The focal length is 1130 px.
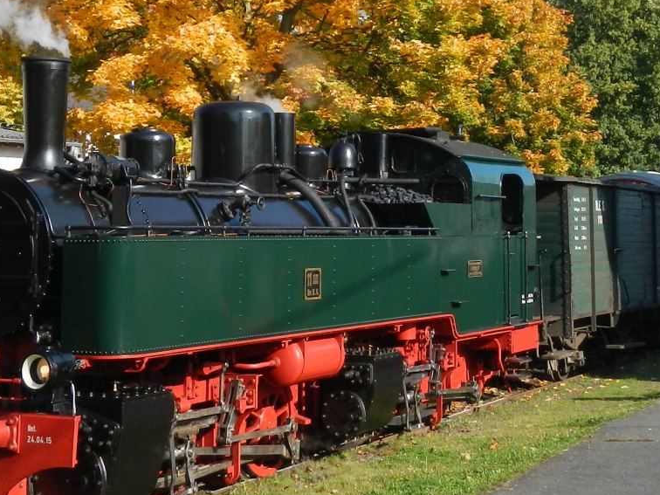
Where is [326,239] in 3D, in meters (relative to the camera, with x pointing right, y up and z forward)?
(-0.03, 0.07, 9.29)

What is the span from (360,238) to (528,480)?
2656mm

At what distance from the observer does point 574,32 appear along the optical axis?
3293 cm

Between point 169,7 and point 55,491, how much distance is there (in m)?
7.71

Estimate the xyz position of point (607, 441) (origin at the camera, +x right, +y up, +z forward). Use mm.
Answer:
(2366, -1652, 9579)

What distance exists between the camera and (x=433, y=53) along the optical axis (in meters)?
15.4

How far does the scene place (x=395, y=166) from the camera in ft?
41.3

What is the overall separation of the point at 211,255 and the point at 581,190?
8064 mm

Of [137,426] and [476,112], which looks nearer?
[137,426]

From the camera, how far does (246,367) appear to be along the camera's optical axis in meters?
8.74

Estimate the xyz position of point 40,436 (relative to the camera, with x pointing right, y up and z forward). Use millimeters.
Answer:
(-1733, -1132, 6968)

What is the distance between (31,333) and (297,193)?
3.15 m

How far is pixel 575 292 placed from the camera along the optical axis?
14653mm

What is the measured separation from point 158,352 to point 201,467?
1301mm

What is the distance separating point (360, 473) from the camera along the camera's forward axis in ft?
30.1

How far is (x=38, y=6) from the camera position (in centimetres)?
1392

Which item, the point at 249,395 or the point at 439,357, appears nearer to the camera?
the point at 249,395

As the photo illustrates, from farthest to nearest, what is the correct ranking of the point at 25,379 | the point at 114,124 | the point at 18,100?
the point at 18,100, the point at 114,124, the point at 25,379

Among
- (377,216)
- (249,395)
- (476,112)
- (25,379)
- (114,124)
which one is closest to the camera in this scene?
(25,379)

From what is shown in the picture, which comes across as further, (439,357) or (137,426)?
(439,357)

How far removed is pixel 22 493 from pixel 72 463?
24.3 inches

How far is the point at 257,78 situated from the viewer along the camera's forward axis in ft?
48.3

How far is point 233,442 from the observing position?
28.3ft
